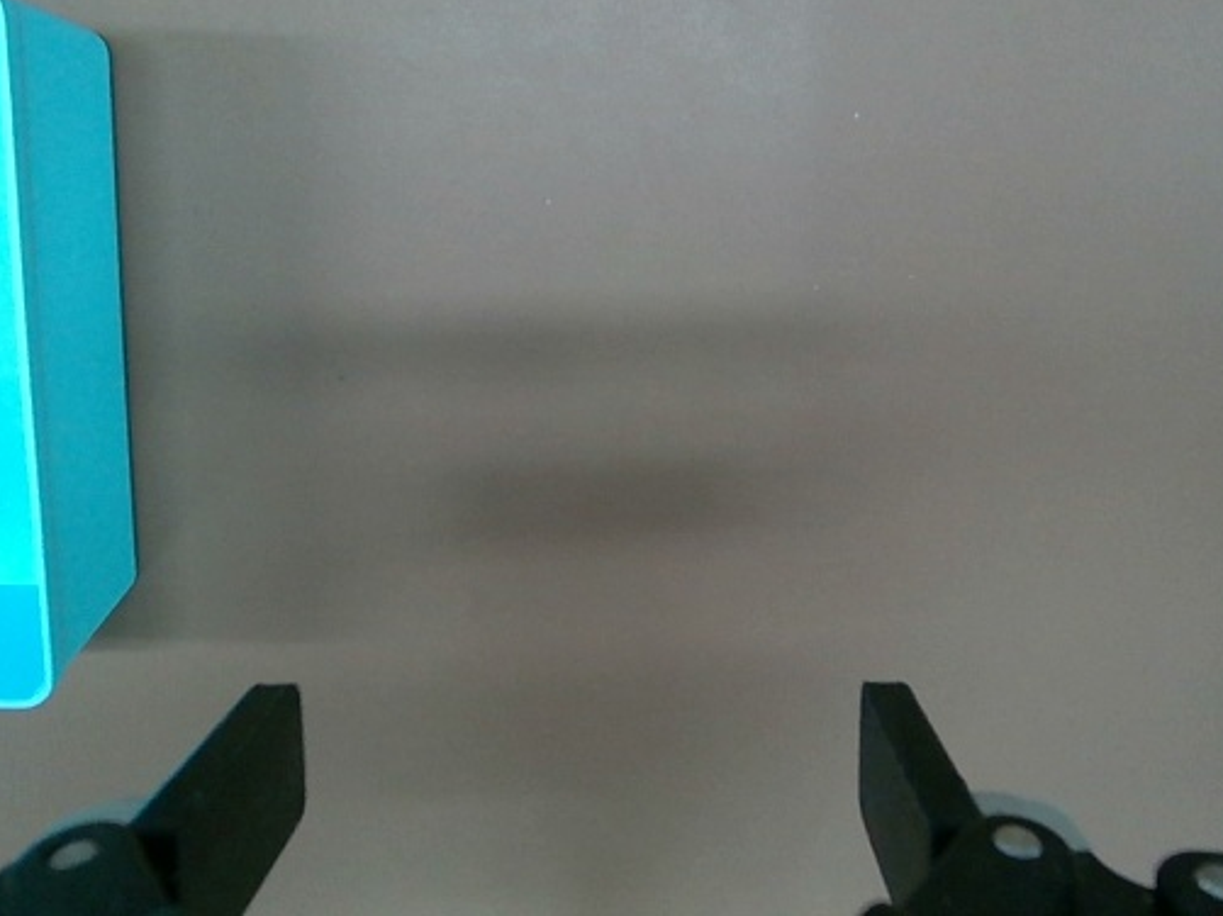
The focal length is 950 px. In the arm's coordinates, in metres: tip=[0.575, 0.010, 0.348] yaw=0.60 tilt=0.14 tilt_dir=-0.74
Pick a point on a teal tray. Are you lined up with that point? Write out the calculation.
Teal tray: pixel (76, 356)
Spot straight below the gripper: (601, 311)
Gap right in the image ≈ -0.248 m
Gap up in the image ≈ -0.003 m
Image right, in the arm's axes = (cos(yaw), sin(yaw)) = (cos(0.60), sin(0.60)) = (0.825, 0.565)
Image up, in the arm's axes = (-sin(yaw), cos(yaw)) = (-0.565, 0.825)
Move = gap right × image right + gap up × image up = -0.248 × (0.825, 0.565) + (-0.003) × (-0.565, 0.825) = (-0.203, -0.143) m
Target = tip + move = (0.575, 0.010) + (-0.203, -0.143) = (0.372, -0.133) m
Length of the move = √((-0.203)² + (-0.143)²) = 0.248 m
Lined up (within 0.02 m)? 0.248 ≥ 0.02, so no
